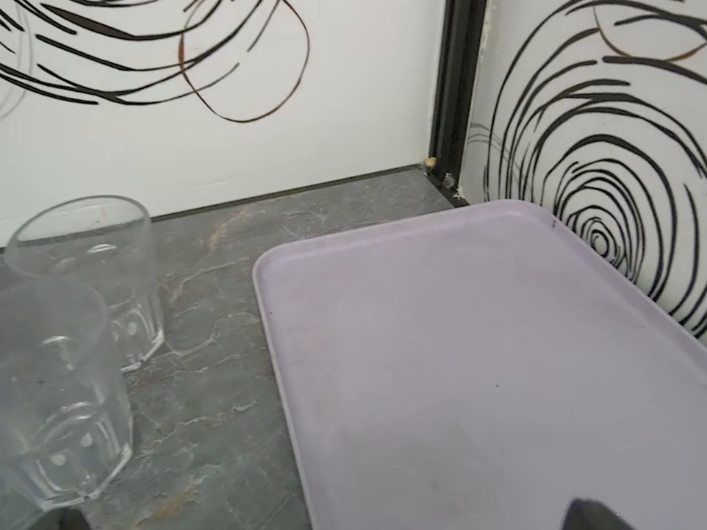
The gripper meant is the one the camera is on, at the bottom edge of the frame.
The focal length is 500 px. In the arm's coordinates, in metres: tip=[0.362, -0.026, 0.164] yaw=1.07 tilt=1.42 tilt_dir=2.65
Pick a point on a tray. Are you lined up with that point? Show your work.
Tray: at (514, 380)
Going straight down, the gripper lands: below the picture
Gap right in the picture ≈ 0.120 m
Gap up in the picture ≈ 0.165 m
Picture right, in the arm's axes = (cos(yaw), sin(yaw)) = (cos(1.07), sin(1.07)) = (0.480, 0.877)
Picture up, in the arm's axes = (-sin(yaw), cos(yaw)) = (-0.877, 0.480)
Move = gap right · picture right + gap up · picture up = 0.120 · (0.480, 0.877) + 0.165 · (-0.877, 0.480) = (-0.087, 0.184) m
New position = tip + move = (0.362, -0.026) + (-0.087, 0.184) = (0.275, 0.158) m
Length of the move = √((-0.087)² + 0.184²) = 0.204 m
Lined up (within 0.02 m)? 0.204 ≥ 0.02, so no
